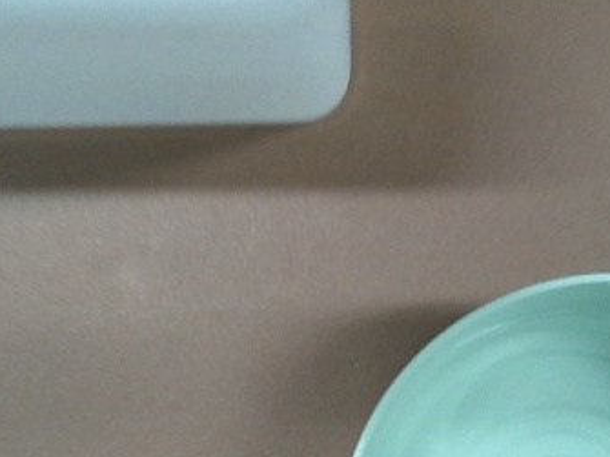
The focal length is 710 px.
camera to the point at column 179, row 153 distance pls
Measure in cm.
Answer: 19.2 cm.
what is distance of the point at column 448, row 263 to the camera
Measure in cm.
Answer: Somewhere near 18.1 cm.
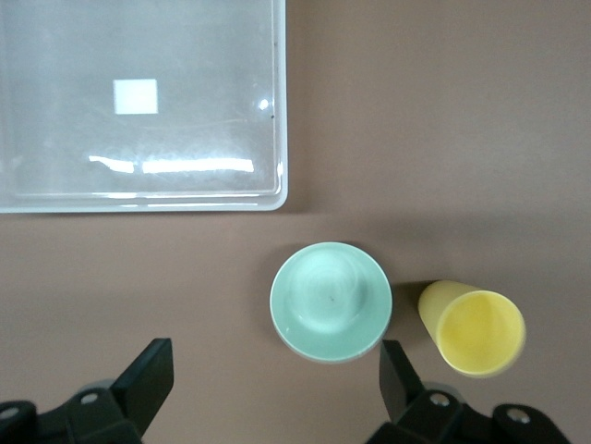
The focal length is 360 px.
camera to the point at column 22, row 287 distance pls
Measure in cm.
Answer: 39.4 cm.
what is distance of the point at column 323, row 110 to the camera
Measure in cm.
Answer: Somewhere near 37.6 cm.
